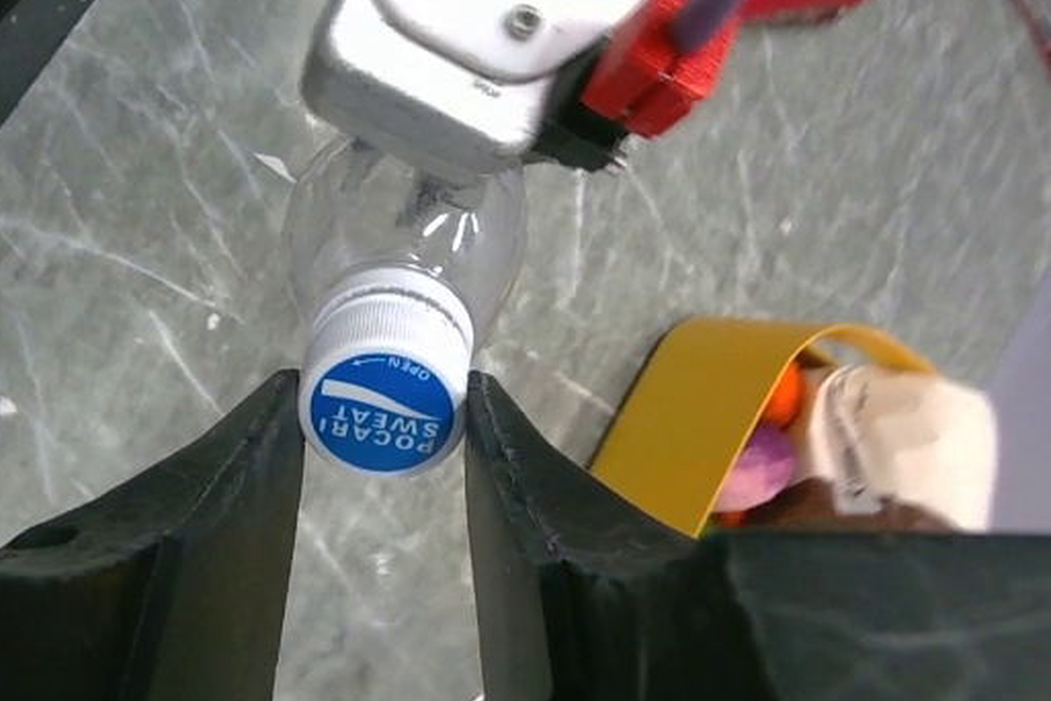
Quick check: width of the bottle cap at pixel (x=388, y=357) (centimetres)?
2.7 centimetres, roughly.
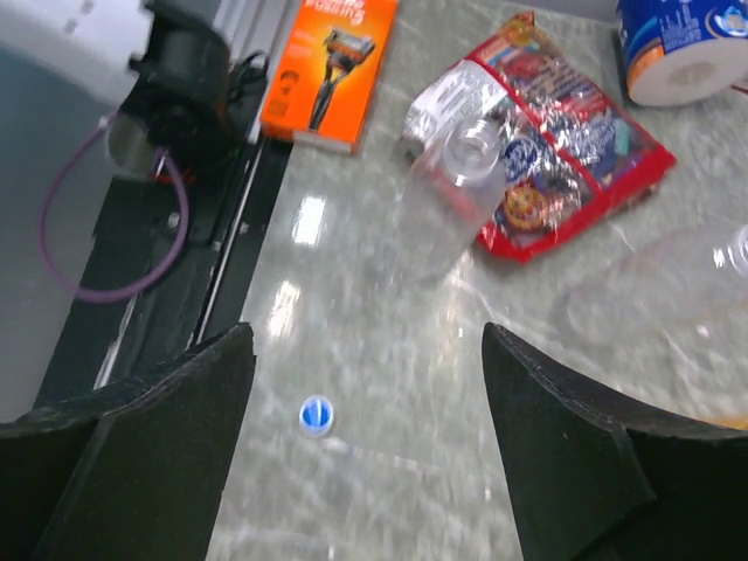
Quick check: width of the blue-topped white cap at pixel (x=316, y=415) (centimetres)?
2.9 centimetres, roughly.
